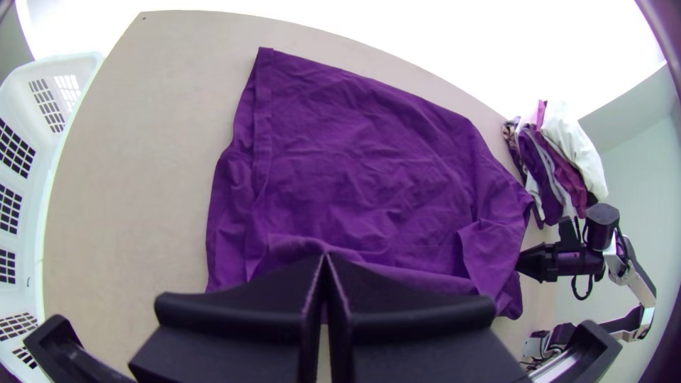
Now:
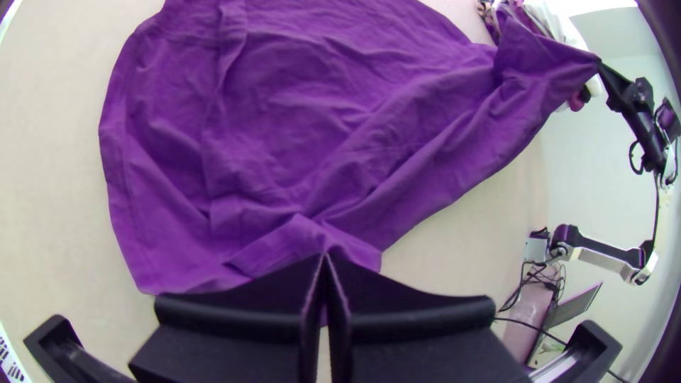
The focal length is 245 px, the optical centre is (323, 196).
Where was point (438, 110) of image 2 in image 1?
[453, 248]
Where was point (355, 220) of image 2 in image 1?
hidden
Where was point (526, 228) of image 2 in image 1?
[526, 329]
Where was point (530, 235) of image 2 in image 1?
[531, 335]
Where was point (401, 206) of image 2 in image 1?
hidden
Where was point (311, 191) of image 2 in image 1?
hidden
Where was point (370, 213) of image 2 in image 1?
hidden
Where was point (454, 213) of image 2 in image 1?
hidden
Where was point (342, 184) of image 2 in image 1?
hidden
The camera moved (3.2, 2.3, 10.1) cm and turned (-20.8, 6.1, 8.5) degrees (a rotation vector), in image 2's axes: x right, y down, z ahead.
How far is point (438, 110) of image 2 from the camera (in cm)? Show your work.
Match in image 1: (453, 248)
Lens distortion: too large to triangulate
Depth by eye: about 22.7 cm
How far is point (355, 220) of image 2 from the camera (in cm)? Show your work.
Match in image 1: hidden, so can't triangulate
Depth by eye: about 18.7 cm
